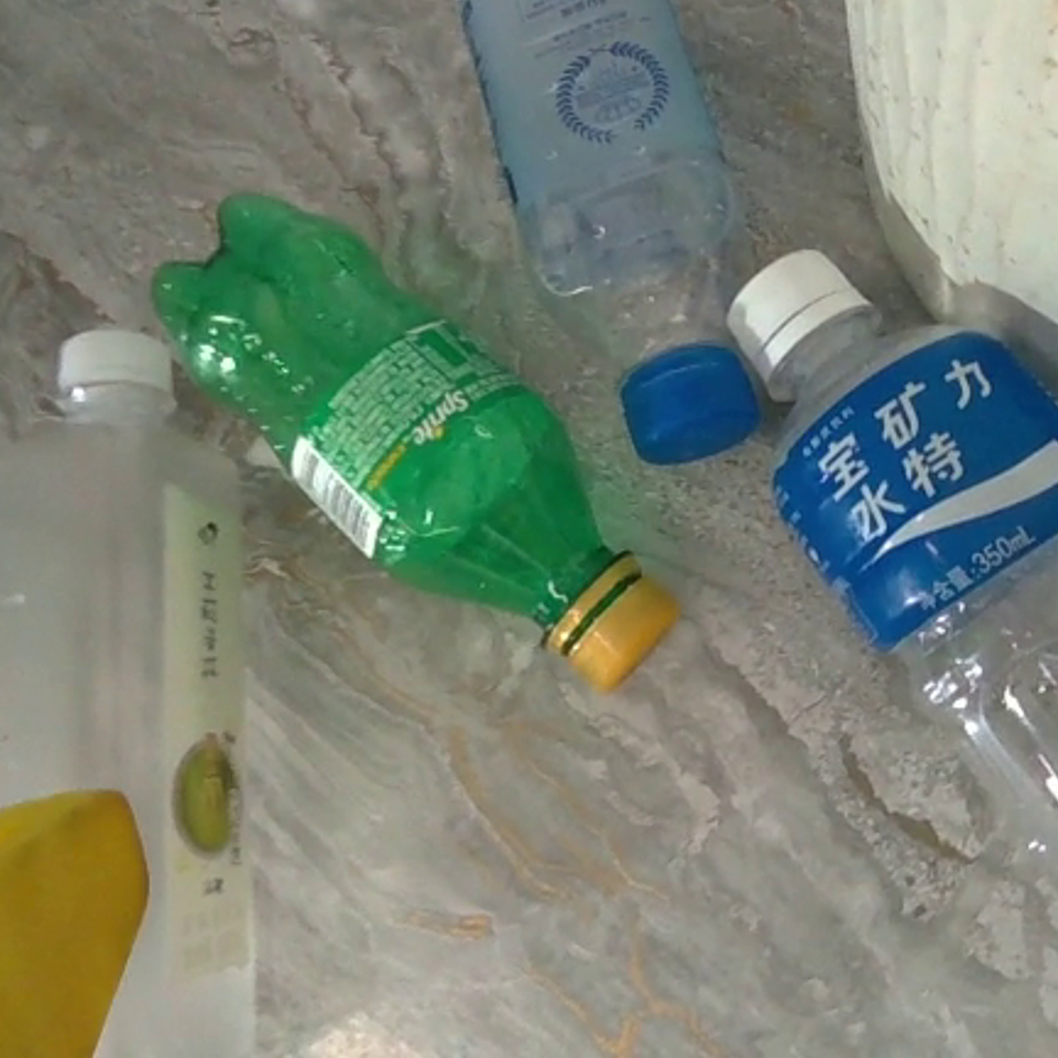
(1) If you faced the camera, which of your ears, right or left, would be nearer to the blue-labelled bottle at (x=946, y=495)?
1) left
2) right
Solution: 1) left
(2) Suppose the blue-labelled bottle at (x=946, y=495) stays put and the green bottle at (x=407, y=446) gets nudged toward it. Seen from the camera, does the green bottle at (x=407, y=446) slide left or right?
1) left
2) right
Solution: 2) right
